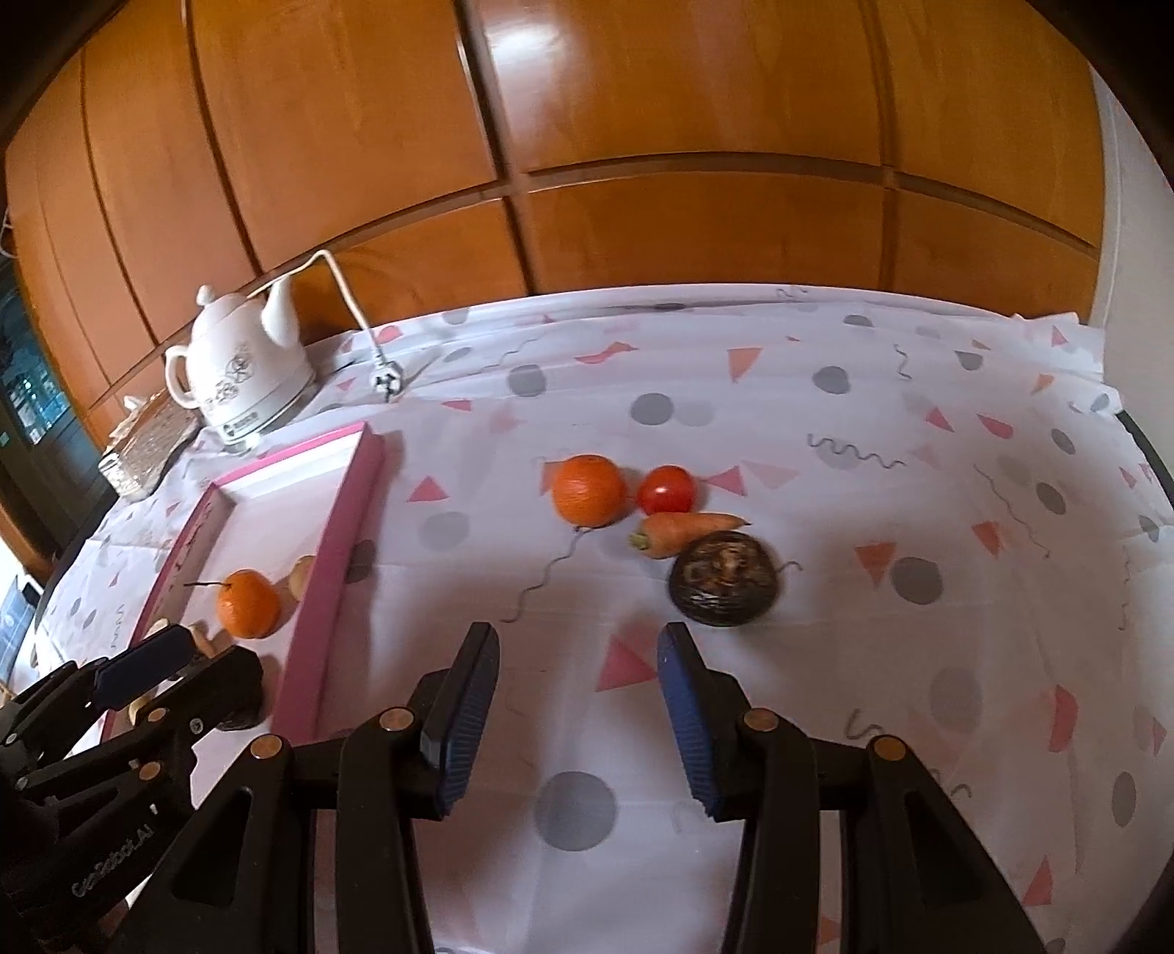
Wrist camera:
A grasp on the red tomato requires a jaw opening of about 2.9 cm.
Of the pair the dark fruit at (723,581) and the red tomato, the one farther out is the red tomato.
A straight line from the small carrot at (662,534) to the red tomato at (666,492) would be 2.4 cm long.
